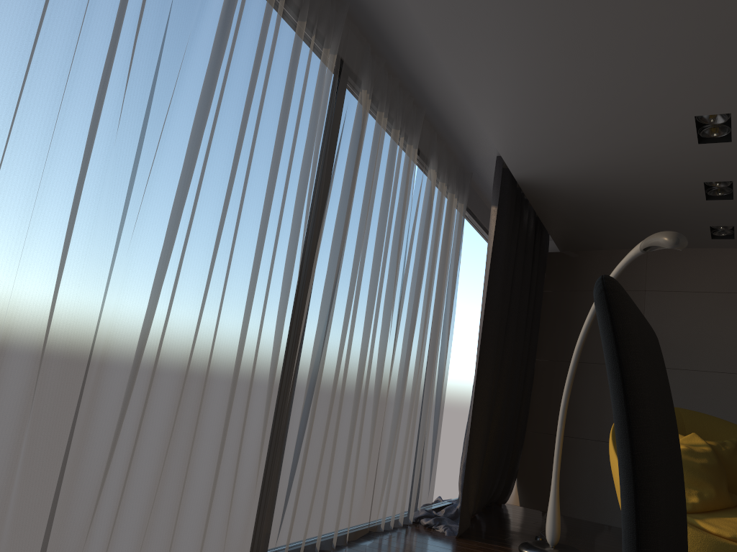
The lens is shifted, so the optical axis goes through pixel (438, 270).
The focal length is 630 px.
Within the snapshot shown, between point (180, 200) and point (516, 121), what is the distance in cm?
220

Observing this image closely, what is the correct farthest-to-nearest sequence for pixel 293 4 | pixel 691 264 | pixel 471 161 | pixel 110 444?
pixel 691 264 > pixel 471 161 > pixel 293 4 > pixel 110 444

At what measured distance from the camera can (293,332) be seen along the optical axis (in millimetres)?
2897

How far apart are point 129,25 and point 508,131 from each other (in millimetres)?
2375

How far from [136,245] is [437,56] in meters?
2.06

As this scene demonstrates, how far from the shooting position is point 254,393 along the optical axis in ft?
8.76

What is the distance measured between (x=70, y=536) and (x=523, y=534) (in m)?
3.36

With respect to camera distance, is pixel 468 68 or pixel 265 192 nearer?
pixel 265 192

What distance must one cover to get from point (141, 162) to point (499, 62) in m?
1.82

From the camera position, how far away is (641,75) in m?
3.11

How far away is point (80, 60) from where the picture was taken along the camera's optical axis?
72.6 inches

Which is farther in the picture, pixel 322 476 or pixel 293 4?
pixel 322 476

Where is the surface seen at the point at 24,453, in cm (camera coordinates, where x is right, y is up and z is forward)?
(-113, -50, 172)

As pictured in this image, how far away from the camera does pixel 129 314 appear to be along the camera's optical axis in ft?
6.64

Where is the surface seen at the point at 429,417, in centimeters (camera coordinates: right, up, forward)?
(-6, -107, 457)

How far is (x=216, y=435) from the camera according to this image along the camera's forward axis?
2407 millimetres

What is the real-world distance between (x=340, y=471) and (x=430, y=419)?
1301 mm

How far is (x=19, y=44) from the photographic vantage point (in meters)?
1.61

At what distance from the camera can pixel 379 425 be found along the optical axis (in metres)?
3.81

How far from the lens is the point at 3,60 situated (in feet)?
5.25

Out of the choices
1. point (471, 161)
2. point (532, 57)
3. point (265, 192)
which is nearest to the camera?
point (265, 192)

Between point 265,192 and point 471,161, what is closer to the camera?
point 265,192

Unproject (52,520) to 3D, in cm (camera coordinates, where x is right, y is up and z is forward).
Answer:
(-109, -71, 179)
